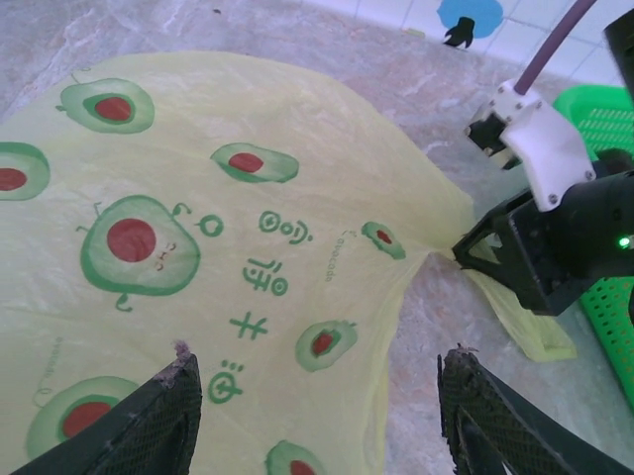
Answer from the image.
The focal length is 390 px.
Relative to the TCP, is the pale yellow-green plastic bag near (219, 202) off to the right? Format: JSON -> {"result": false}
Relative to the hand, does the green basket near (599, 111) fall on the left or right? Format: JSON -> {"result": "right"}
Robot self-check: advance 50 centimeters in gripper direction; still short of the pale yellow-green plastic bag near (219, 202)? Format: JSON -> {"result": false}
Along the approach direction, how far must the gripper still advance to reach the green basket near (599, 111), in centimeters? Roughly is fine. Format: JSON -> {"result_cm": 31}
